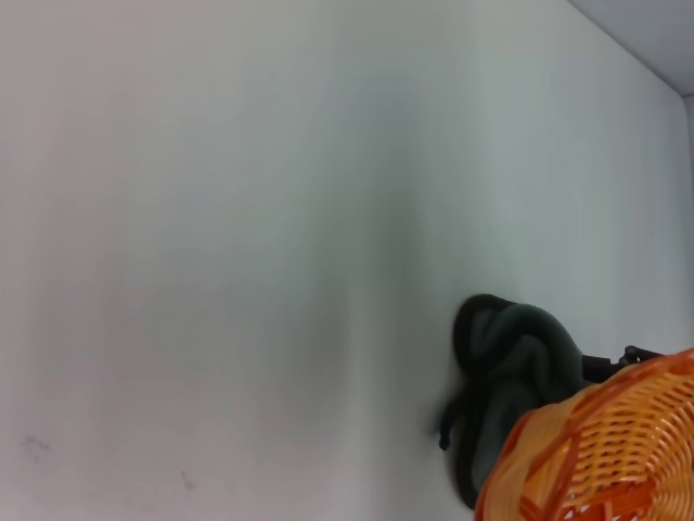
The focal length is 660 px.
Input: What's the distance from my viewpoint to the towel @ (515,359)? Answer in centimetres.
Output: I'd say 39.6 cm.
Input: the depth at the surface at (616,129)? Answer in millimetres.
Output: Looks like 577 mm.
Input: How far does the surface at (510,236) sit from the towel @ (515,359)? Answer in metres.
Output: approx 0.092 m
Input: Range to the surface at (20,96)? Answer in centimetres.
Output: The camera is 22.8 cm from the surface at (20,96).
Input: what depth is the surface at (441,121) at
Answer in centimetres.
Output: The depth is 39.9 cm.
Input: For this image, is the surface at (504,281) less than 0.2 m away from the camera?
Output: no
